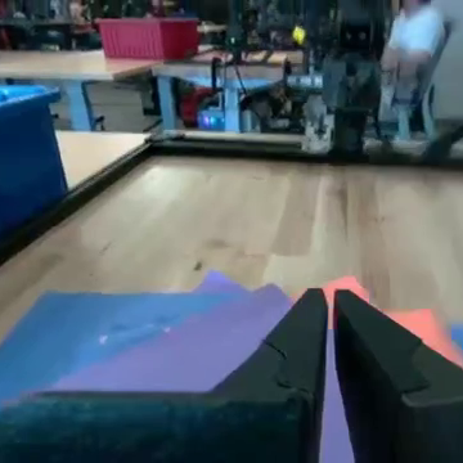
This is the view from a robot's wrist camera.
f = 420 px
Query: How should the jaws travel relative to themselves to get to the blue paper at (79, 328) (metres)?
Result: 0.187 meters left, then 0.136 meters down, then 0.201 meters forward
Query: How much should the claw move across and up or down to aim at the purple sheet at (188, 359) (metres)?
Result: 0.088 meters left, then 0.140 meters down
Query: If I'm looking through this camera, how far away is the purple sheet at (188, 359) (metres)?
Result: 0.314 meters
